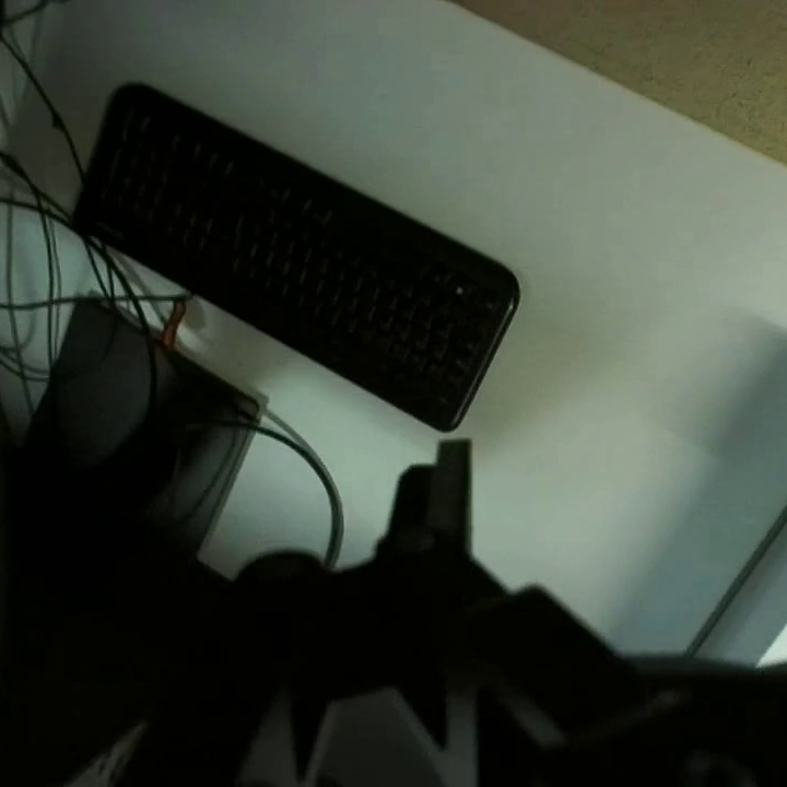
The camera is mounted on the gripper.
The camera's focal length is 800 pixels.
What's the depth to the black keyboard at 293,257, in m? 0.765 m.
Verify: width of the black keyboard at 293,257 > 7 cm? Yes.
